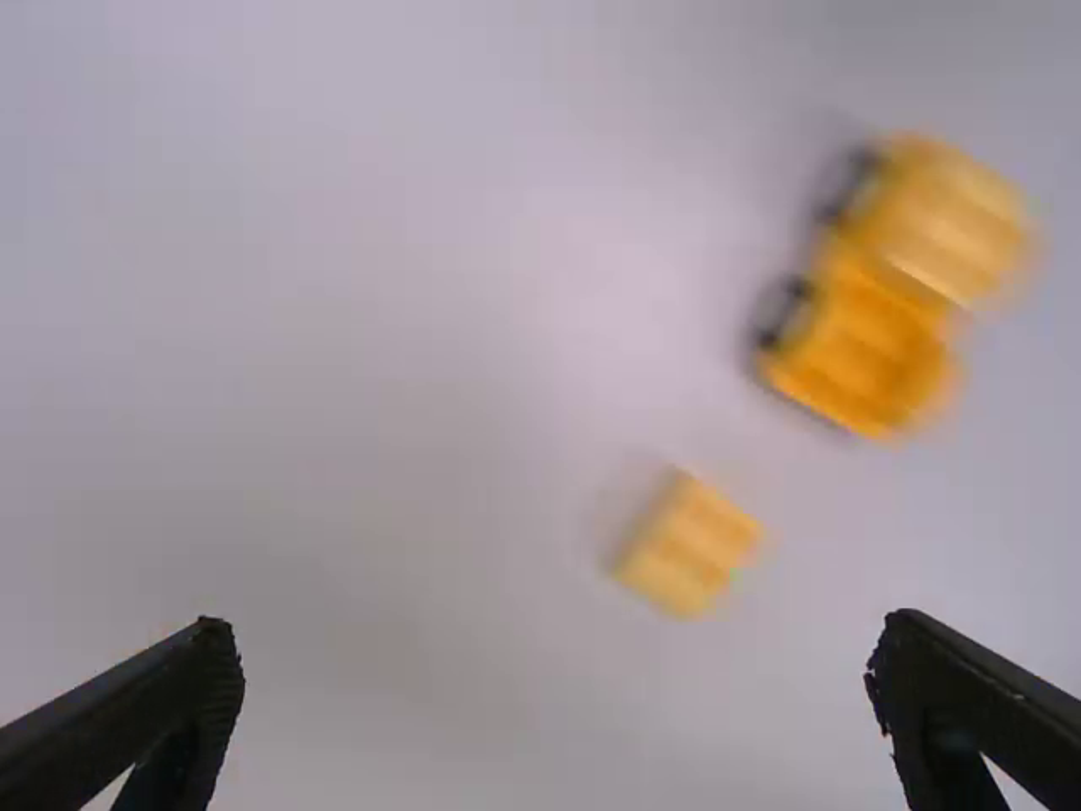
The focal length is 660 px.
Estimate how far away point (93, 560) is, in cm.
22.3
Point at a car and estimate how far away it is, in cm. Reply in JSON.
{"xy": [904, 288], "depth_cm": 21.6}
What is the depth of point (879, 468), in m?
0.253
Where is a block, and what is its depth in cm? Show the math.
Position in the image: (689, 544)
Opposite edges: (637, 513), (730, 580)
Apparent size = sqrt((730 - 637)^2 + (580 - 513)^2) = 115 px
Real size ≈ 4.1 cm
Distance from the camera = focal length * real size / apparent size = 660 * 4.1 / 115 = 23.5 cm
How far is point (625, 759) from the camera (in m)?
0.254
